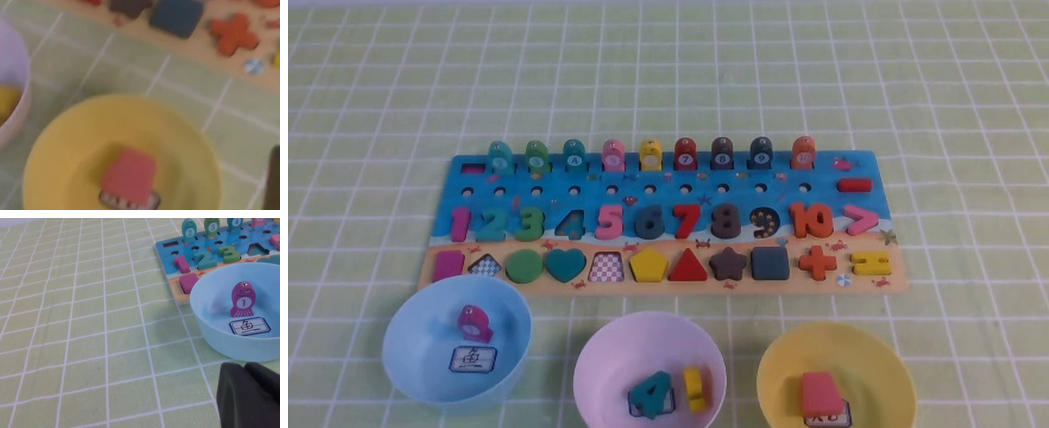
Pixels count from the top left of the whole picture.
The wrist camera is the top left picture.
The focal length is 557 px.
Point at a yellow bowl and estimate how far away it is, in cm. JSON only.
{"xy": [73, 166], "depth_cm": 38.6}
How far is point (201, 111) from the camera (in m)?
0.393
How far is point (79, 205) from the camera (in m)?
0.376
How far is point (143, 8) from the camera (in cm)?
43.5
